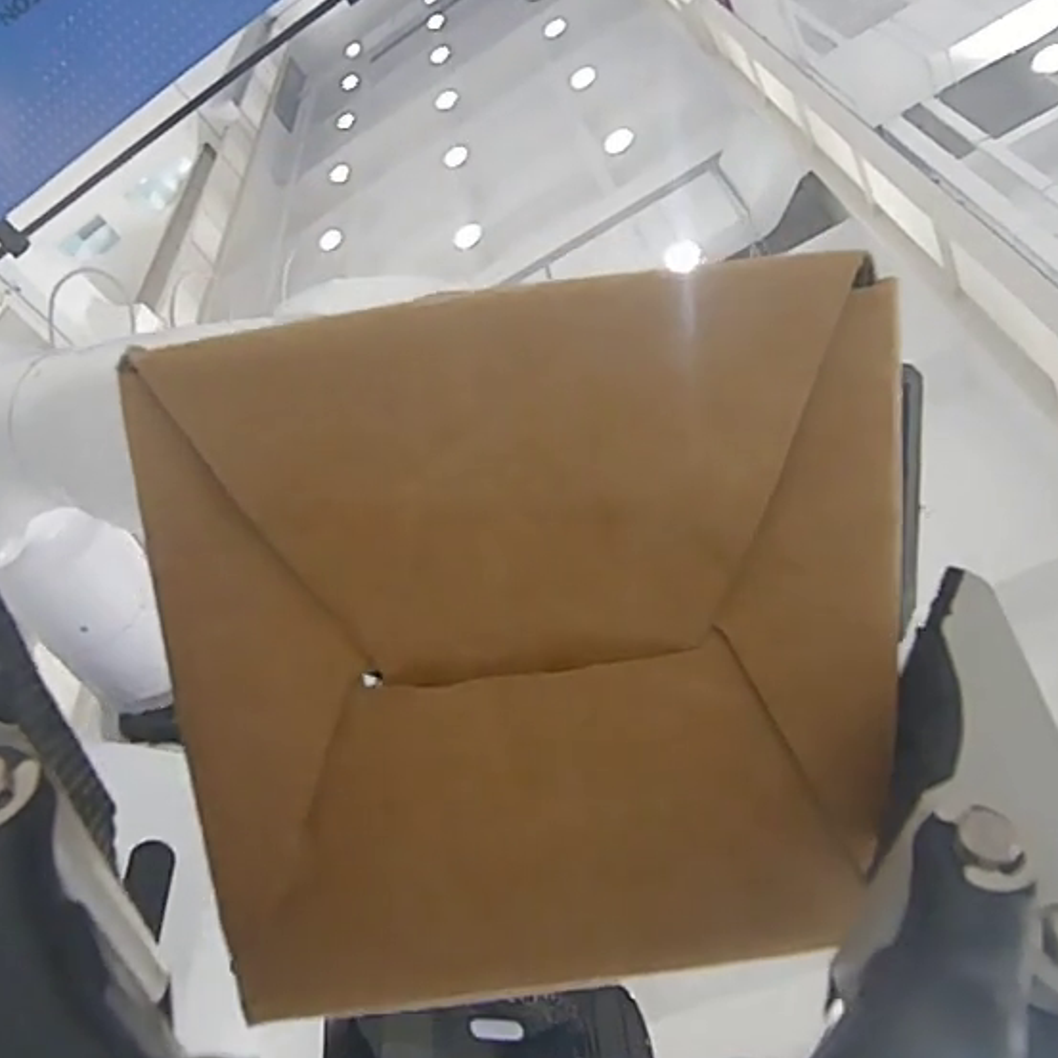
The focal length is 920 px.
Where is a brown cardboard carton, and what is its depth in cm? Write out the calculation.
Location: (530, 590)
Edge pixels: (175, 684), (898, 591)
Span in the image = sqrt((898 - 175)^2 + (684 - 591)^2) = 729 px
Actual span ≈ 8.4 cm
Depth = focal length * actual span / span in the image = 920 * 8.4 / 729 = 10.6 cm
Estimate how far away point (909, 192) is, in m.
5.80
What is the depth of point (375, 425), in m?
0.10
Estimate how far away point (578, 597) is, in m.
0.10
